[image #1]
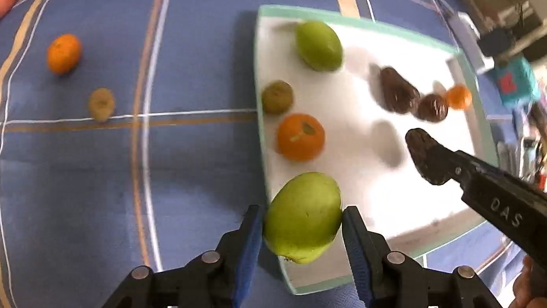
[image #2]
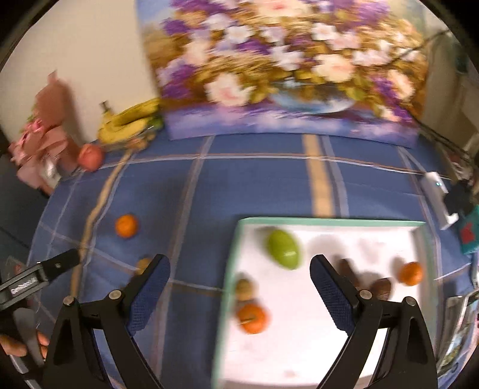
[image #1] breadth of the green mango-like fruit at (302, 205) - 0.036 m.
